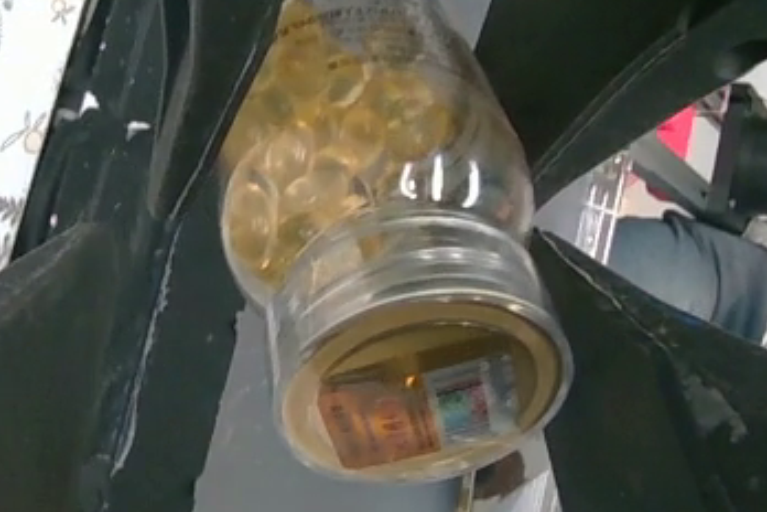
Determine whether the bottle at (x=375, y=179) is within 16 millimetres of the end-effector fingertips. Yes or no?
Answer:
no
